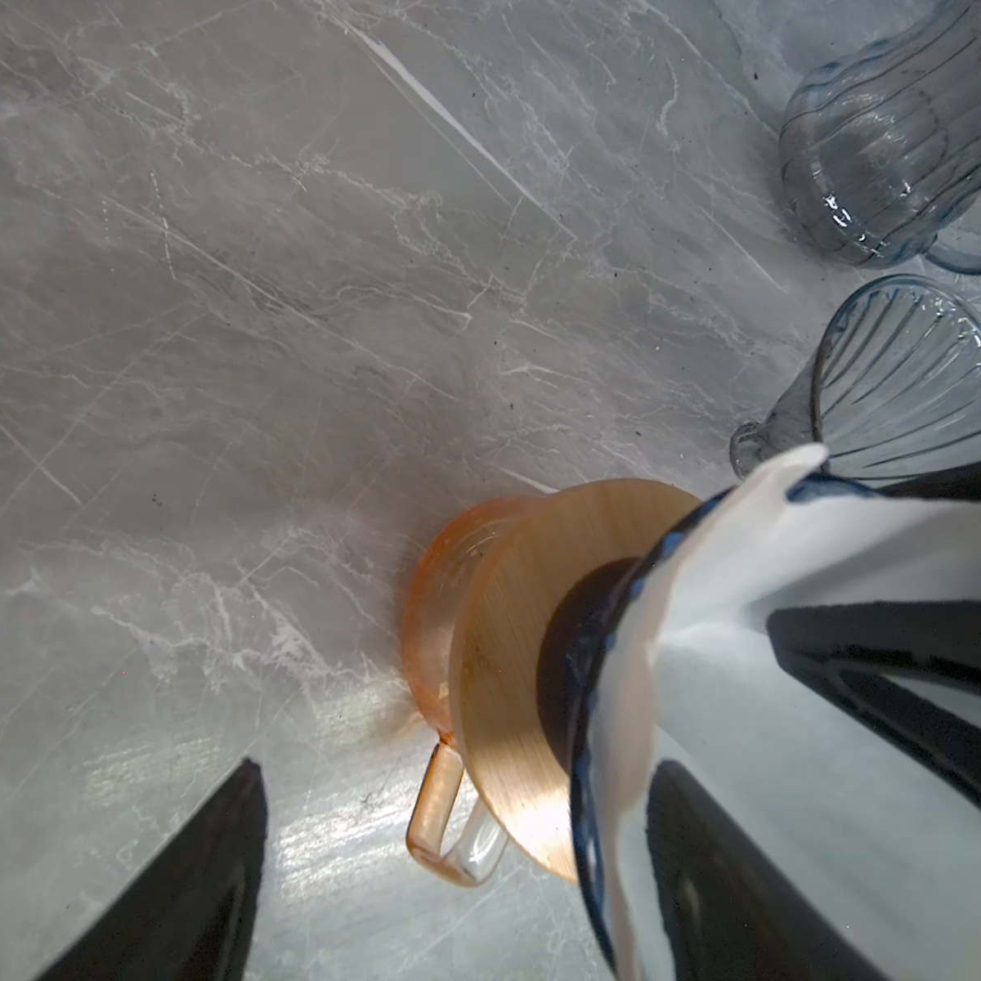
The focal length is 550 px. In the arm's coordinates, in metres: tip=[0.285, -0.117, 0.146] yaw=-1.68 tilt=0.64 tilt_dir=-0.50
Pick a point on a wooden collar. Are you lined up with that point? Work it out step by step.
Wooden collar: at (512, 647)
Spot straight below the gripper: (362, 655)
Gap right in the picture ~ 0.024 m
Gap up in the picture ~ 0.017 m
Picture right, in the arm's axes = (cos(yaw), sin(yaw)) = (cos(-1.68), sin(-1.68)) = (-0.109, -0.994)
Picture up, in the arm's axes = (-sin(yaw), cos(yaw)) = (0.994, -0.109)
Move = gap right * picture right + gap up * picture up = 0.024 * (-0.109, -0.994) + 0.017 * (0.994, -0.109) = (0.014, -0.026) m
New position = tip + move = (0.285, -0.117) + (0.014, -0.026) = (0.299, -0.143) m
Length of the move = sqrt(0.014**2 + (-0.026)**2) = 0.030 m
Lined up (within 0.02 m)? 0.030 >= 0.02, so no
